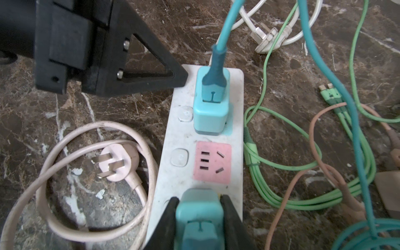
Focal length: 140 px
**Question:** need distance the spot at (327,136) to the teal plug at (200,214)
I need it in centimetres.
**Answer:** Around 17.9 centimetres.

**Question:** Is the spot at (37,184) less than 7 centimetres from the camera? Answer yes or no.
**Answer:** no

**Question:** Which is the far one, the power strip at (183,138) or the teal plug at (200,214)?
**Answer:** I'd go with the power strip.

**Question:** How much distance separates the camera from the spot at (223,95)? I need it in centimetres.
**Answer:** The spot at (223,95) sits about 10.1 centimetres away.

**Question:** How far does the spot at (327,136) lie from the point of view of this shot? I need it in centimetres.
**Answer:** 16.6 centimetres from the camera.

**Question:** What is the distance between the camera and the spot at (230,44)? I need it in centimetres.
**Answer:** Depth: 21.3 centimetres.

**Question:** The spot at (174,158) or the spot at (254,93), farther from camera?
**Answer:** The spot at (254,93), I'd say.

